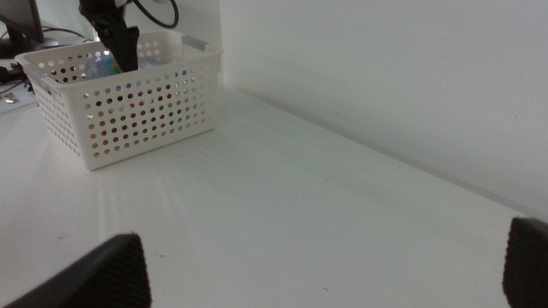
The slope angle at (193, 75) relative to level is 87°.
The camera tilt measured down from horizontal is 29°.
